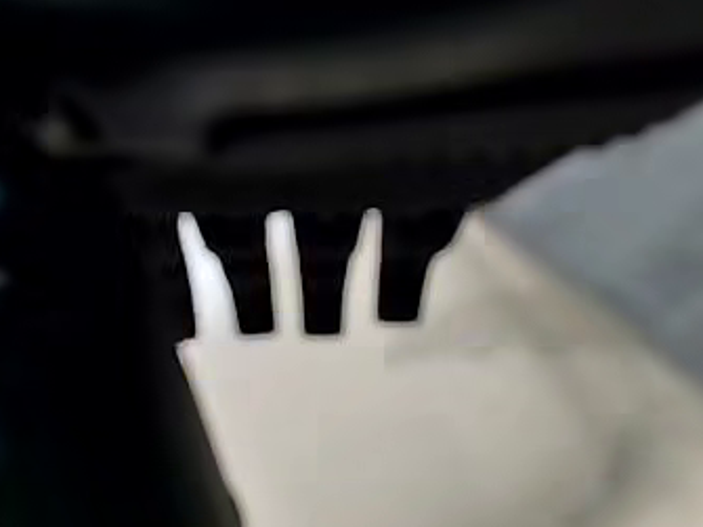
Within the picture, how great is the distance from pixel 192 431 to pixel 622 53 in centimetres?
5.5

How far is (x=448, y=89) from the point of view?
2.30 inches

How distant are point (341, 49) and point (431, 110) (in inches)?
0.46

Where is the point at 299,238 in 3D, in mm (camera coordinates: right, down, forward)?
(-10, -4, 117)

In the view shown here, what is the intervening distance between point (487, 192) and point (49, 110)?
0.050m

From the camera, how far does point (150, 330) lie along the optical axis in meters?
0.061

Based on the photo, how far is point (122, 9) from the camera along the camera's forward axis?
48 millimetres

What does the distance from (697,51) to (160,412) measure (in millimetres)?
60

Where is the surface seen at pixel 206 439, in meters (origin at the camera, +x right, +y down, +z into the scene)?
(-0.017, 0.021, 0.071)

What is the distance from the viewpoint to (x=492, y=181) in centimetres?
7.7

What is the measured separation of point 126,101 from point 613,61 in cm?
4.2

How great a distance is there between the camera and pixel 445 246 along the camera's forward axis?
136 millimetres

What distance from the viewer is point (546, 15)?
54mm

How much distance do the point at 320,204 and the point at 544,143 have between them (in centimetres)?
2.6

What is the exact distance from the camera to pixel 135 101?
5.4 centimetres

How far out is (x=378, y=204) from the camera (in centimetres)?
7.9

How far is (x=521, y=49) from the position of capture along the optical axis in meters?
0.056

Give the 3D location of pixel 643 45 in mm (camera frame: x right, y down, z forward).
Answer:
(25, -18, 58)
